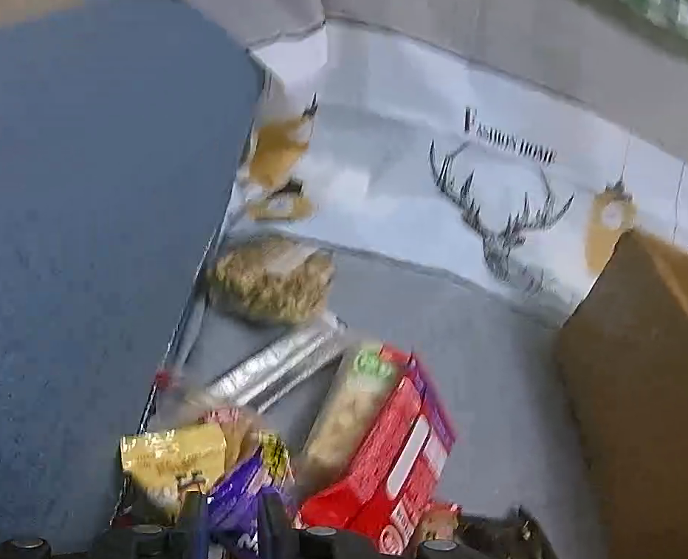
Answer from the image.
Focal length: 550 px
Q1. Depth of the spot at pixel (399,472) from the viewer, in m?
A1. 0.254 metres from the camera.

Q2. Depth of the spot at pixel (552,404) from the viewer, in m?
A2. 0.388 metres from the camera.

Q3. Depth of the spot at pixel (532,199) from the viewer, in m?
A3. 0.600 metres from the camera.

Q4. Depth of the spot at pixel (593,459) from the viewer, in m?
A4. 0.350 metres from the camera.

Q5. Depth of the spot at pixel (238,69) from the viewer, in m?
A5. 0.401 metres from the camera.

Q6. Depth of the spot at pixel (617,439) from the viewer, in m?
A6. 0.342 metres from the camera.

